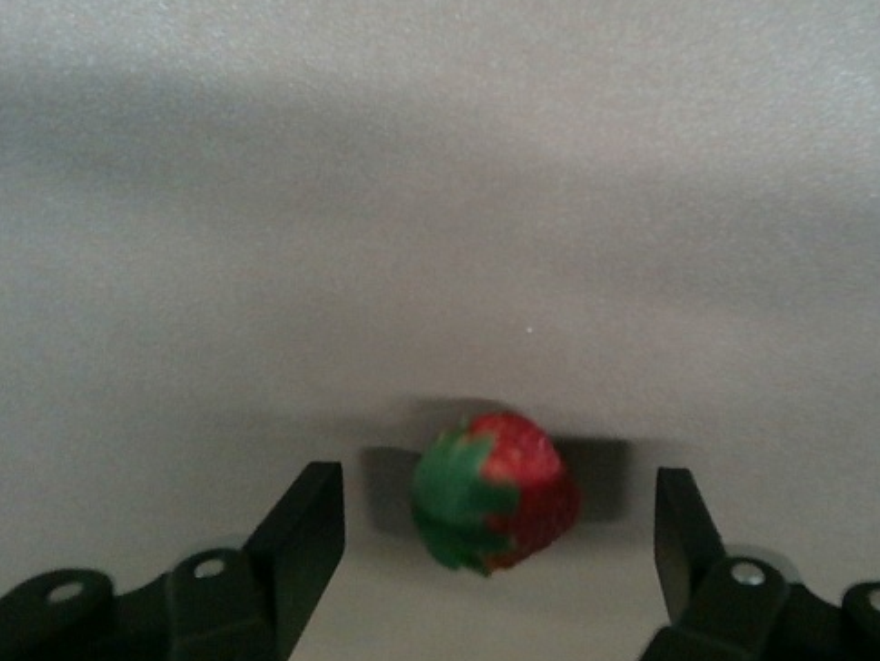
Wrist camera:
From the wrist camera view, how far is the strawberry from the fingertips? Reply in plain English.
The fingertips are 3.0 centimetres from the strawberry.
